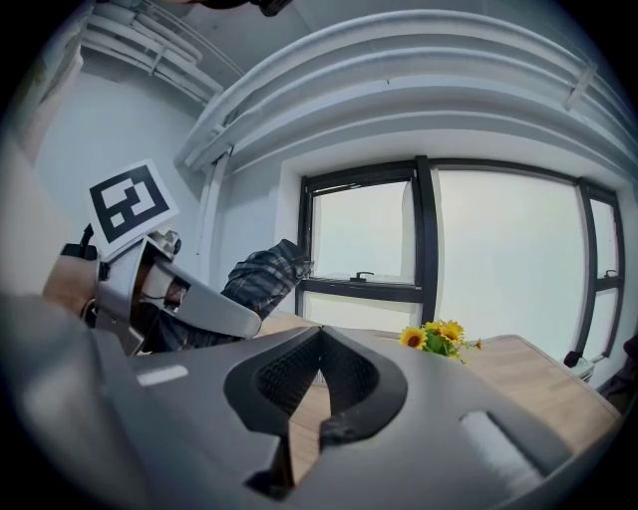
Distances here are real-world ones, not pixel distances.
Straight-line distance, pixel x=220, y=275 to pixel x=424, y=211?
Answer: 168.2 cm
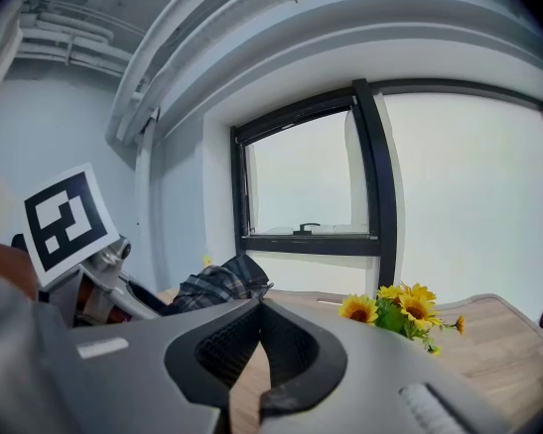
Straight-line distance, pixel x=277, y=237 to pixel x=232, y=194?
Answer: 43.9 cm
